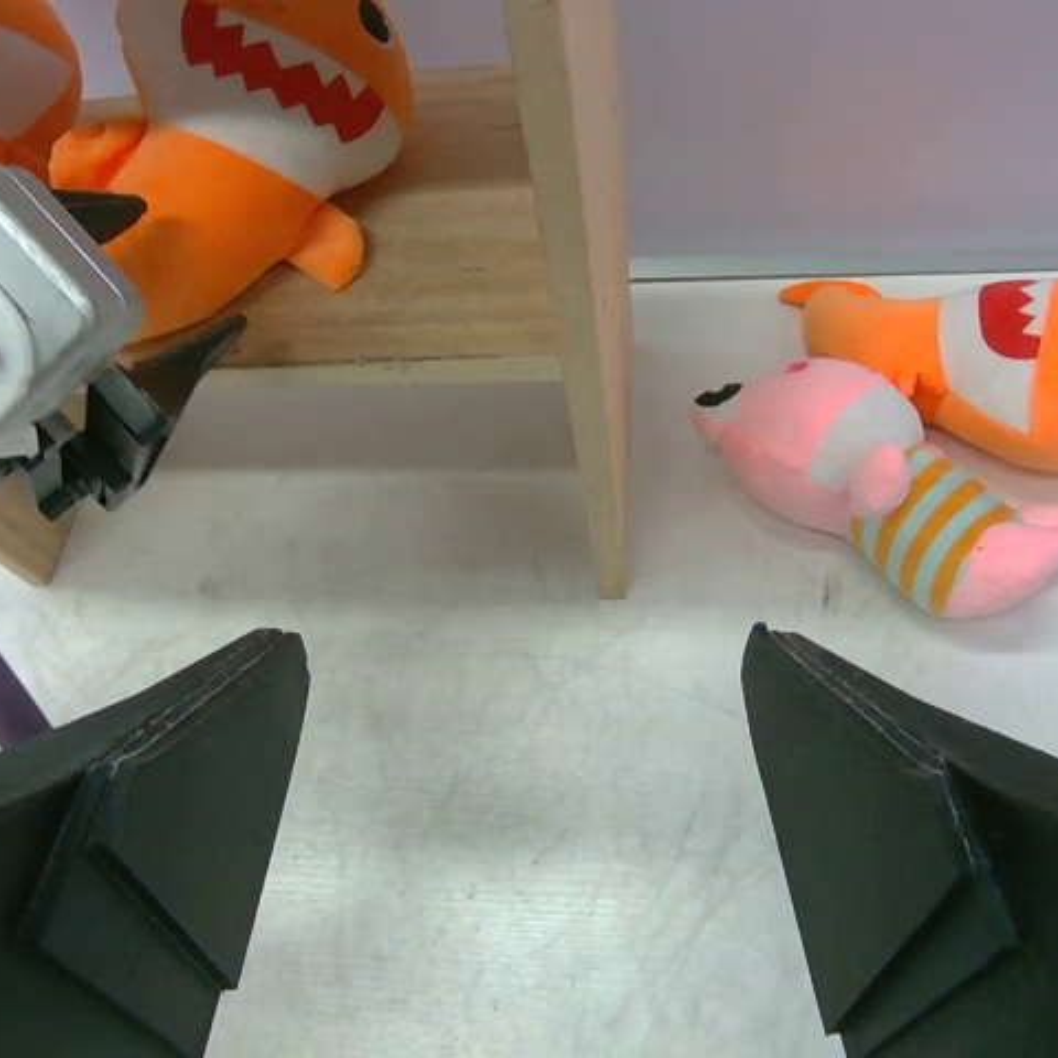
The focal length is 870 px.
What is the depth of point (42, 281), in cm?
16.6
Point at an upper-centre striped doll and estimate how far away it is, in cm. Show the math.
Position in the image: (821, 439)
Opposite edges: (742, 386), (1035, 589)
Span in the image = √((1035 - 742)² + (589 - 386)²) = 356 px
Real span ≈ 18.1 cm
Depth = focal length × real span / span in the image = 870 × 18.1 / 356 = 44.2 cm
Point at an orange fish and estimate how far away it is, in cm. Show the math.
Position in the image: (1050, 373)
Opposite edges: (984, 287), (984, 448)
Span in the image = 448 - 287 = 161 px
Real span ≈ 8.9 cm
Depth = focal length × real span / span in the image = 870 × 8.9 / 161 = 48.1 cm
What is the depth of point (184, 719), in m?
0.099
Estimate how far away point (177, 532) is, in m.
0.586
